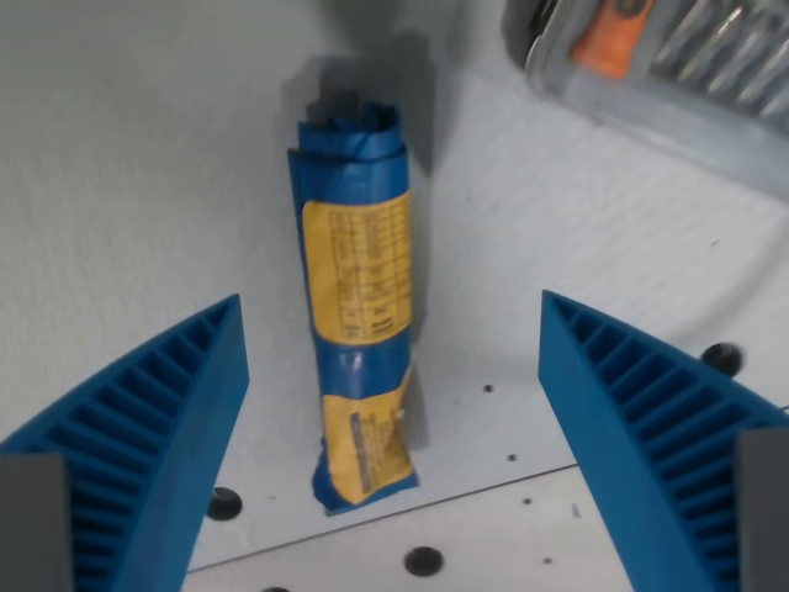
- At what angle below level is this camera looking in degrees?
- about 64 deg
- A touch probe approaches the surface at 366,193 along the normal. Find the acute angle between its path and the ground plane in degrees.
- about 89 deg
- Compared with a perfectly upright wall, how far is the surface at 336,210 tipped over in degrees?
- about 57 deg
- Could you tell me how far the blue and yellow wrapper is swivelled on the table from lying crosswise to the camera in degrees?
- about 88 deg
